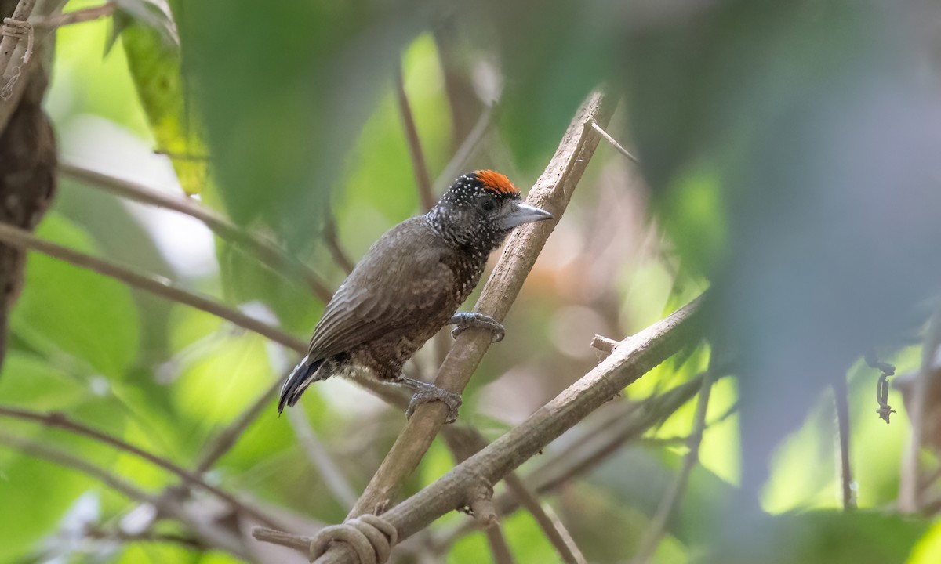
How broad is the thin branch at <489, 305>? roughly 0.8 cm
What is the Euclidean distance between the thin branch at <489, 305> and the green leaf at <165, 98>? roughly 11.7 cm
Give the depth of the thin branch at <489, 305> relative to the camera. roughly 42.3 cm
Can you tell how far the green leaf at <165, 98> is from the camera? roughly 41.3 cm
